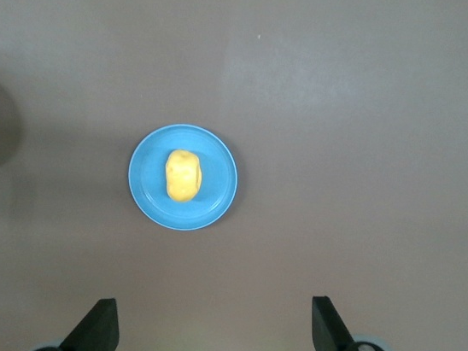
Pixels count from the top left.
**Question:** Is the potato at <184, 176> less than 0.18 m from where the fingers end? (yes/no)
**Answer:** no

